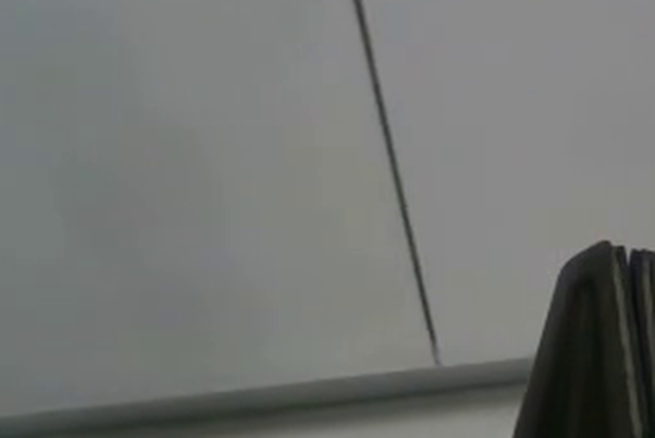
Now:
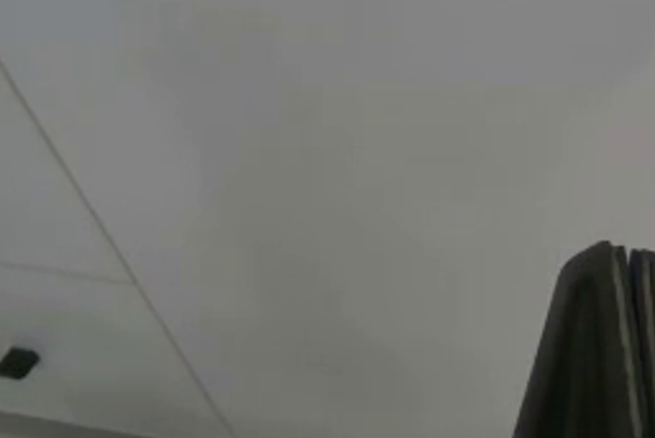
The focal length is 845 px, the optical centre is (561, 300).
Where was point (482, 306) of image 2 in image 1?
[160, 197]
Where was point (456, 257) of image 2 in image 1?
[116, 151]
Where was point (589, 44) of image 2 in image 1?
out of view
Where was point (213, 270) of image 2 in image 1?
out of view
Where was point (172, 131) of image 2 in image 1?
out of view
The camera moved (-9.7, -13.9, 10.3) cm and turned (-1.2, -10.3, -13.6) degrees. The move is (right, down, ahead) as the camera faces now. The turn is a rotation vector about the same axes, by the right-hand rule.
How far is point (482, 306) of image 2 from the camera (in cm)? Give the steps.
Same point in image 1: (160, 197)
Lens distortion: small
Without the rotation = (160, 197) rotated by (1.2, 10.3, 13.6) degrees = (365, 117)
Shift in y = 117 - 306 = -189 px
Pixels from centre = 117 - 300 = -183 px
Depth = (focal length * move down - pixels from centre * move ahead) / shift = (845 * (-13.9) - (-183) * 10.3) / (-189) = (-11745.5 - (-1884.9)) / (-189) = -9860.6 / (-189) = 52.2 cm
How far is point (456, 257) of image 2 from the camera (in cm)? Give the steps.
Same point in image 1: (116, 151)
Lens distortion: small
Without the rotation = (116, 151) rotated by (1.2, 10.3, 13.6) degrees = (337, 67)
Shift in y = 67 - 257 = -190 px
Pixels from centre = 67 - 300 = -233 px
Depth = (focal length * move down - pixels from centre * move ahead) / shift = (845 * (-13.9) - (-233) * 10.3) / (-190) = (-11745.5 - (-2399.9)) / (-190) = -9345.6 / (-190) = 49.2 cm
